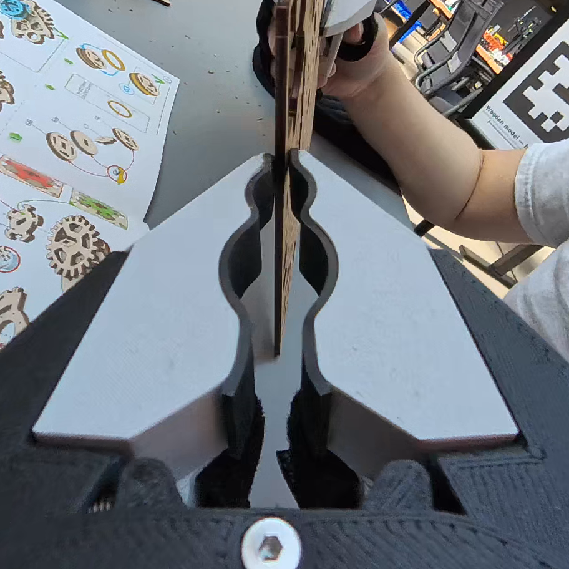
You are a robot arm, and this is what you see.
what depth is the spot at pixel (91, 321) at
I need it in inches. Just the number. 3.3
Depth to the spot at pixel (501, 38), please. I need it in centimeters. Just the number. 417.9
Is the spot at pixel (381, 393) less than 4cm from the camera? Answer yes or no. no
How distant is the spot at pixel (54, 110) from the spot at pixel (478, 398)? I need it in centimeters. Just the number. 23.8
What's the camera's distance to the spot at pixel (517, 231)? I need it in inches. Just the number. 19.3
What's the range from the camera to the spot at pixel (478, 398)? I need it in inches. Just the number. 2.8
